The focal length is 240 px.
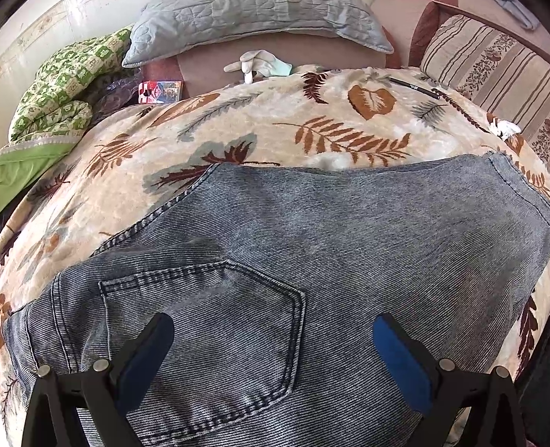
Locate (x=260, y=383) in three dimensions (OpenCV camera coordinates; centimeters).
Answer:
(-0.7, 8.1, 9.9)

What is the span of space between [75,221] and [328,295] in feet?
1.028

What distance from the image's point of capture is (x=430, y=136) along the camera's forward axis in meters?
0.255

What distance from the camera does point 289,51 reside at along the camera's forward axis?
1.640 feet

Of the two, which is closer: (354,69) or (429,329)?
(429,329)

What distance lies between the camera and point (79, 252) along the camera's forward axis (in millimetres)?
187

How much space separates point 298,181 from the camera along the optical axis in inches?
7.64

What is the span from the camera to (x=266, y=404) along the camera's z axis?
0.294 feet

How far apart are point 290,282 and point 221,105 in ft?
1.221

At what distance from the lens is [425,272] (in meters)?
0.137

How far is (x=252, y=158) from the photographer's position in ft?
0.860

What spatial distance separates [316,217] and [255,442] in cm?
15.6

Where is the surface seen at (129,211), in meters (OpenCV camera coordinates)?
(-0.161, -0.017, 0.224)

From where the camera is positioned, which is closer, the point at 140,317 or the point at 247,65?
the point at 140,317

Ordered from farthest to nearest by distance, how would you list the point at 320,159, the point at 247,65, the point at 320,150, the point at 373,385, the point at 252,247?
the point at 247,65
the point at 320,150
the point at 320,159
the point at 252,247
the point at 373,385

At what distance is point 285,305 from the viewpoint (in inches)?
5.22

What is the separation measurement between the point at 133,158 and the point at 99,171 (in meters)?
0.067

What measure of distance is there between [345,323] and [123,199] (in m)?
0.269

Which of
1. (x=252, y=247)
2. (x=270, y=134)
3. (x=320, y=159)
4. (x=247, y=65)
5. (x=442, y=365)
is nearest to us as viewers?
(x=442, y=365)

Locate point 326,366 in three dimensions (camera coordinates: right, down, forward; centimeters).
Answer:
(2.8, 7.4, 10.4)

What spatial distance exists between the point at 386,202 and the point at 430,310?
104 mm

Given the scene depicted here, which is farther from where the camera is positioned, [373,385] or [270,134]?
[270,134]

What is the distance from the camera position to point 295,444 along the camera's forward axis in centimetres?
7.1
